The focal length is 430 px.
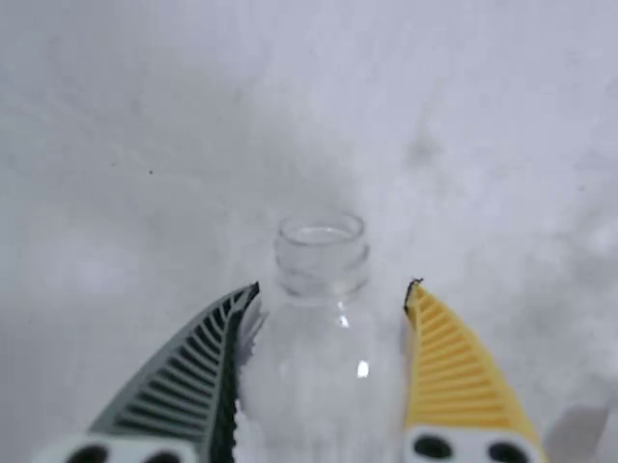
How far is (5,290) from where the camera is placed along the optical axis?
146mm

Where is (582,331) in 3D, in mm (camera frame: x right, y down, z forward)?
(99, 36, 159)

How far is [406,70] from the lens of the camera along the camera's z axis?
0.15 meters

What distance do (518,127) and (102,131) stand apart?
0.14 metres

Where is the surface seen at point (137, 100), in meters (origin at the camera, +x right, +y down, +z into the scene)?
(-0.056, -0.043, 0.142)

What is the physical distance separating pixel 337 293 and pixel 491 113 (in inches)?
3.17

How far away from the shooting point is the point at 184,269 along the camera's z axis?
0.15 meters

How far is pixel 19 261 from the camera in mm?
146

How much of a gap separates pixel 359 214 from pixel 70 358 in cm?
11.0

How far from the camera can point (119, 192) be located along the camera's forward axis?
0.475ft

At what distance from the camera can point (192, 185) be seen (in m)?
0.15

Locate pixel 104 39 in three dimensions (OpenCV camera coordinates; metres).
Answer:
(-0.065, -0.062, 0.139)

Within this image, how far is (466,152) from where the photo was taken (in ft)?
0.49

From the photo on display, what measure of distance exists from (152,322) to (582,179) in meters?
0.16

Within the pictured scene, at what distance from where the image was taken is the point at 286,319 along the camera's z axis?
0.471ft

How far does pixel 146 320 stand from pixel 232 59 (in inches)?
3.63

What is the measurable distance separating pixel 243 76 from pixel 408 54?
2.17 inches

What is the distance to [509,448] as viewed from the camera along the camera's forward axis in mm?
71
